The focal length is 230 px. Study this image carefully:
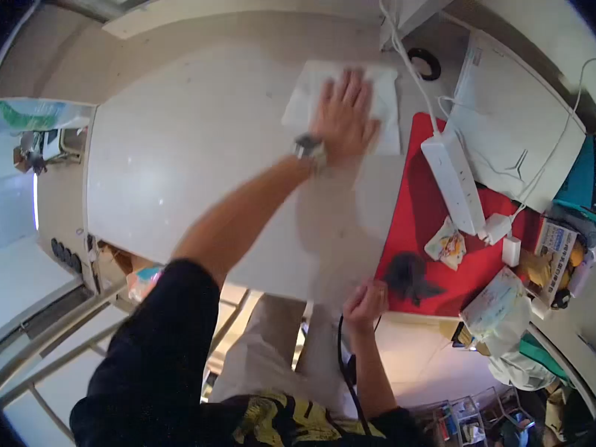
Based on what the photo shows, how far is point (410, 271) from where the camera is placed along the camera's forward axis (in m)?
0.391

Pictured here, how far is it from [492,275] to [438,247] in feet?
0.637

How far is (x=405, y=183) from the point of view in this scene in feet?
1.216

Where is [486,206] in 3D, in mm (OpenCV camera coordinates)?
(365, -37, 333)

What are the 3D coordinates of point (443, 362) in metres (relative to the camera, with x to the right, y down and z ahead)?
(1.100, 1.048, 1.241)

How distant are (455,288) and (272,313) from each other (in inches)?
20.72

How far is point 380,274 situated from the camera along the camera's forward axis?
0.409m

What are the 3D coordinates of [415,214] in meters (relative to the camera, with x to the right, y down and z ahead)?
(0.209, -0.017, 0.371)

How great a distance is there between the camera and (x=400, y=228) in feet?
1.262

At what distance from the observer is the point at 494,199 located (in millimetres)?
333

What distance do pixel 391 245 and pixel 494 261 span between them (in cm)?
27.2

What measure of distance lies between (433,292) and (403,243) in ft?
0.431

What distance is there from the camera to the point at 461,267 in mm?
369

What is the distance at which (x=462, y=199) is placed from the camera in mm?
300

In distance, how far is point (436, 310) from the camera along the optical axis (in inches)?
15.88

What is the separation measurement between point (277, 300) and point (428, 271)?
1.534 ft

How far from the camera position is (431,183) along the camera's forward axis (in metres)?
0.356
